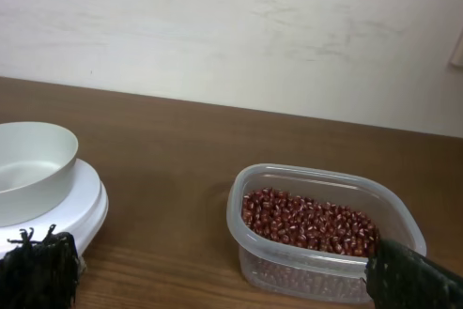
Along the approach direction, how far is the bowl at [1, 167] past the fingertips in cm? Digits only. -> 20.0
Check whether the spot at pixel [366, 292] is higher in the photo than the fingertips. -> no
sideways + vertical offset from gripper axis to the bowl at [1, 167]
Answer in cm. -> 23.6 left and 8.6 down
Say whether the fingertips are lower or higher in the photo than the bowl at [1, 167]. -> lower
